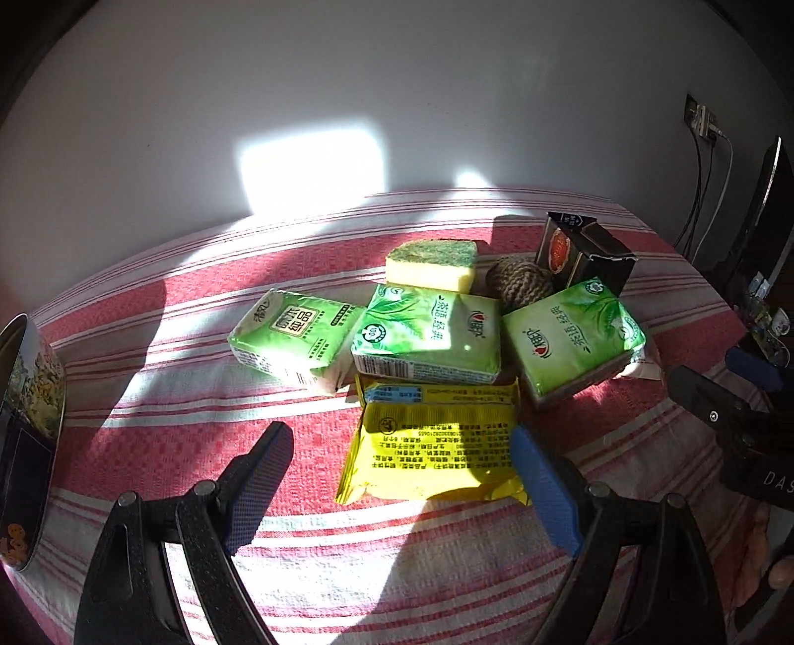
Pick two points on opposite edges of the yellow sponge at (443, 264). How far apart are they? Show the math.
Actual span: about 5.4 cm
Opposite edges: (386, 259), (474, 267)
Span in pixels = sqrt((474 - 386)^2 + (267 - 259)^2) = 88 px
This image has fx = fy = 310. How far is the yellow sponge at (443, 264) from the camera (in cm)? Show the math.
Distance from the camera = focal length * actual span / span in pixels = 310 * 5.4 / 88 = 19.0 cm
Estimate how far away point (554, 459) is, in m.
0.082
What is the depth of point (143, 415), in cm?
14.2
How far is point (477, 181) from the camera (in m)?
0.367
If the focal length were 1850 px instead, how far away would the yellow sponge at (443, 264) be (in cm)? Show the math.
Distance from the camera = focal length * actual span / span in pixels = 1850 * 5.4 / 88 = 113.5 cm
